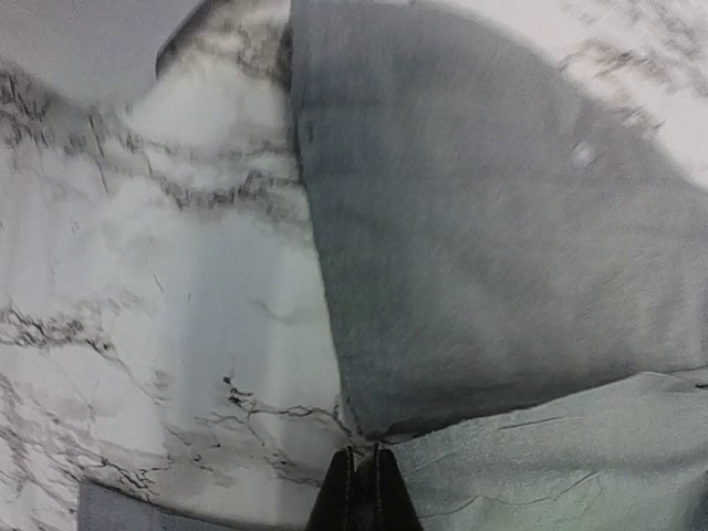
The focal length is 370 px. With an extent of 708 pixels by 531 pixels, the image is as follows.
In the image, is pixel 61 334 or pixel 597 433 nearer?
pixel 61 334

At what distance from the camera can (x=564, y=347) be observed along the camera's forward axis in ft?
0.57

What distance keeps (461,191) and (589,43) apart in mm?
163

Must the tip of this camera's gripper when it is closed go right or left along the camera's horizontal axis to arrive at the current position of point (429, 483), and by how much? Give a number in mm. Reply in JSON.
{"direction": "right", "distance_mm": 33}

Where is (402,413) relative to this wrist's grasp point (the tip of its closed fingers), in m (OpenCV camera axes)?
(0.019, 0.014, 0.076)

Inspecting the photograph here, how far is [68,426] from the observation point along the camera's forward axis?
148mm

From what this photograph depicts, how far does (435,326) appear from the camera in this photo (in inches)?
6.66

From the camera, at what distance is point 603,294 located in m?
0.18

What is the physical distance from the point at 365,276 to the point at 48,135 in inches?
7.65

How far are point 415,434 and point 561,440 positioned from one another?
0.274 ft

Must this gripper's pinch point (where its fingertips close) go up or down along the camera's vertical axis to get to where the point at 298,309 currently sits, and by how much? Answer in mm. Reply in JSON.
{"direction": "up", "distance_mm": 37}

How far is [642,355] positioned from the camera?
181 mm

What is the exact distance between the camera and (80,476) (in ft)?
0.48

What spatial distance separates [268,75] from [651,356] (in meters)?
0.27

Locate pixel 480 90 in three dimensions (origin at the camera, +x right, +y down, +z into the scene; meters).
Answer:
(0.065, -0.099, 0.180)

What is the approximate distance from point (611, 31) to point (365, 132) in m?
0.22

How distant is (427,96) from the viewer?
0.17 m

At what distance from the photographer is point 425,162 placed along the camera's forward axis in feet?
0.57

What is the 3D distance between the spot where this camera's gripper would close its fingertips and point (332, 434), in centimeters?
7.8

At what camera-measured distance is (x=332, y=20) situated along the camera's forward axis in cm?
16.8

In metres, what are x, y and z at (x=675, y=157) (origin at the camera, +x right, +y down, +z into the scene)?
(0.234, -0.086, 0.200)

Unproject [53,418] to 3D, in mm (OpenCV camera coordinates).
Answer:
(-170, 81, 147)

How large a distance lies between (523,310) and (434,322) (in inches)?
1.85
